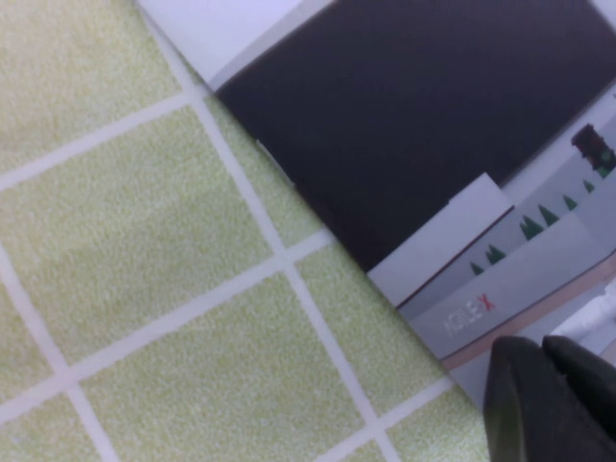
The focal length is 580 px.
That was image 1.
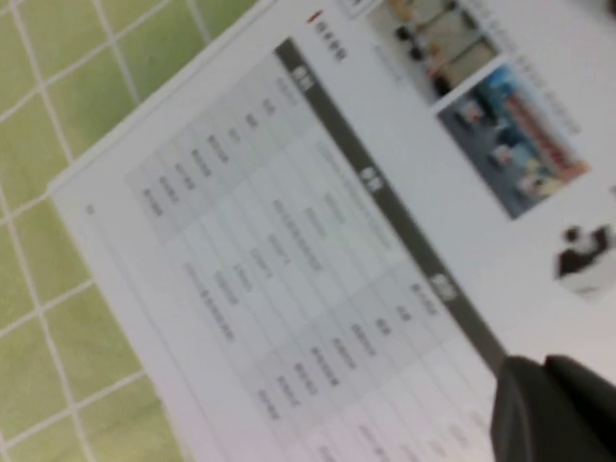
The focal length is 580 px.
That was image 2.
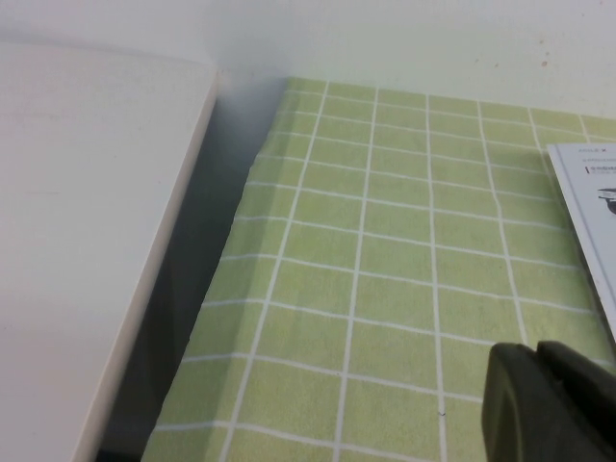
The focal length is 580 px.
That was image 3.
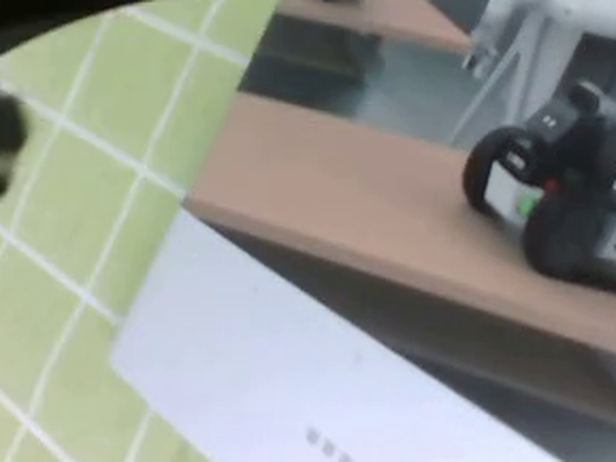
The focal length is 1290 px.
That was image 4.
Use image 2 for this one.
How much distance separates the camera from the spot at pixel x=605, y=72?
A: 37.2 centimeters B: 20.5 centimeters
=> B
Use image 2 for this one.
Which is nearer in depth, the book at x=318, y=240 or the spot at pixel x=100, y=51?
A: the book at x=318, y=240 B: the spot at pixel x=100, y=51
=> A
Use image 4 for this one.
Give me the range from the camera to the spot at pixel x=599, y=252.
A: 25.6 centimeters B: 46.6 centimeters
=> A
